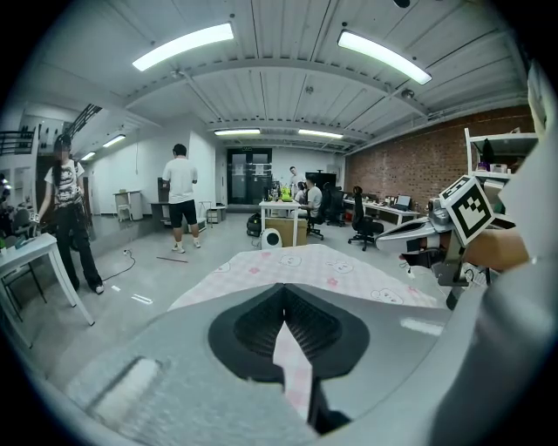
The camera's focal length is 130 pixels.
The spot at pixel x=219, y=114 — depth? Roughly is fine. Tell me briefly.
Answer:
Estimated at 2.6 m.
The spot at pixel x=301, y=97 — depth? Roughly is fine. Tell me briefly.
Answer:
Estimated at 2.0 m.
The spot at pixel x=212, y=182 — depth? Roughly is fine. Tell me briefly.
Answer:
Estimated at 3.8 m.
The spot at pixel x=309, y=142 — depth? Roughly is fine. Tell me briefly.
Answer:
Estimated at 4.3 m.
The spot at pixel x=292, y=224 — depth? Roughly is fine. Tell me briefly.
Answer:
Estimated at 2.0 m.
